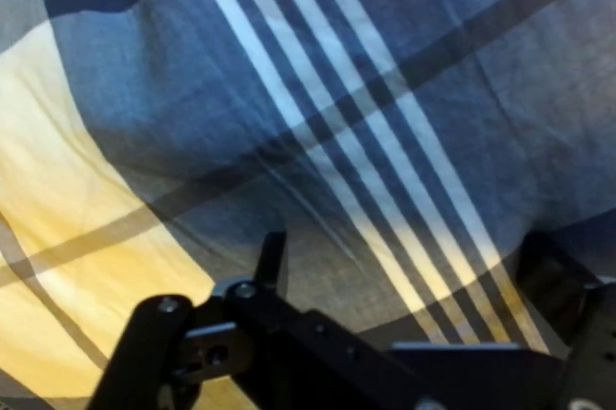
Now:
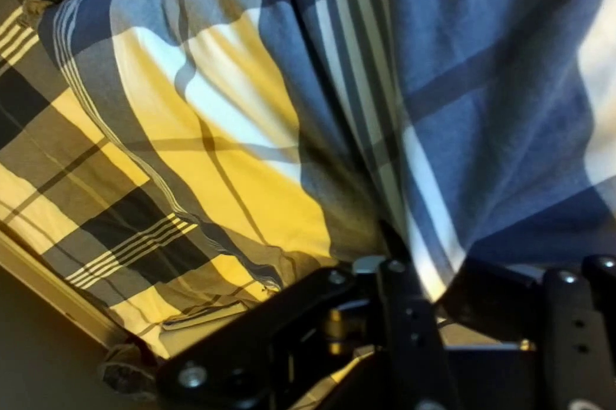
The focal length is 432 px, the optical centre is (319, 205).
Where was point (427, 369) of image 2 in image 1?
on the gripper
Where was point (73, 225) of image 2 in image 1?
out of view
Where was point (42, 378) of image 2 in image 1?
out of view
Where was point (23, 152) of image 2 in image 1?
out of view
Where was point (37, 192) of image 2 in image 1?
out of view
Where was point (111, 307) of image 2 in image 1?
out of view
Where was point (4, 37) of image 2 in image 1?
out of view
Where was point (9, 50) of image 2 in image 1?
out of view
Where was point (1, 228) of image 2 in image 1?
out of view
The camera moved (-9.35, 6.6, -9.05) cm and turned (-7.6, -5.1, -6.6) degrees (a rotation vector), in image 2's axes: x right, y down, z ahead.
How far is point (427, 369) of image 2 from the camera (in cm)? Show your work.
Same point in image 1: it moves with the camera, so can't triangulate
Estimated depth ≈ 7.8 cm
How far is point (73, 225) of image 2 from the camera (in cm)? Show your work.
Same point in image 1: out of view, so can't triangulate
Estimated depth ≈ 71.5 cm
